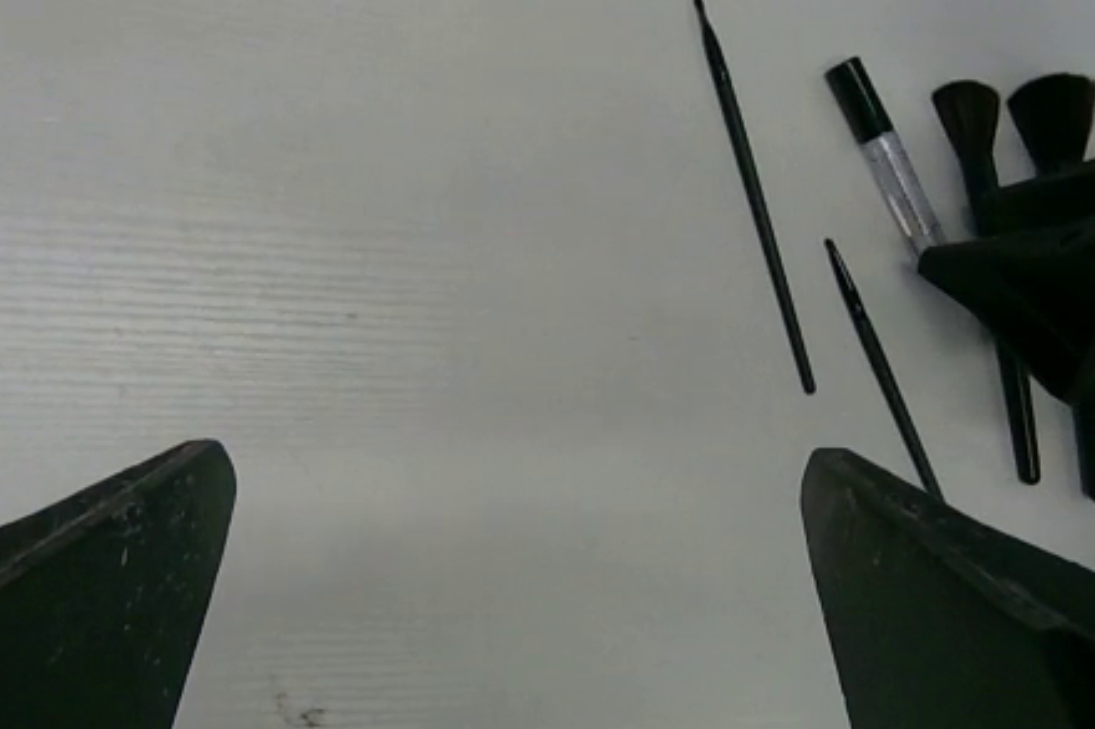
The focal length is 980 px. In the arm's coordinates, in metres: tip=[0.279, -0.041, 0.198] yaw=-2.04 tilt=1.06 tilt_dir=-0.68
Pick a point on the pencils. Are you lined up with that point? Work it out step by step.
Pencils: at (752, 200)
Where the gripper would land if lowered vertically: (337, 472)
Offset right in the image ≈ 0.154 m
Offset up in the image ≈ 0.107 m
Image right, in the arm's axes = (cos(yaw), sin(yaw)) = (cos(-2.04), sin(-2.04)) = (-0.452, -0.892)
Image up, in the arm's axes = (-sin(yaw), cos(yaw)) = (0.892, -0.452)
Move = offset right × image right + offset up × image up = 0.154 × (-0.452, -0.892) + 0.107 × (0.892, -0.452) = (0.026, -0.186) m
New position = tip + move = (0.279, -0.041) + (0.026, -0.186) = (0.305, -0.227) m
Distance to move = √(0.026² + (-0.186)²) = 0.188 m
Lined up (within 0.02 m)? 0.188 ≥ 0.02, so no
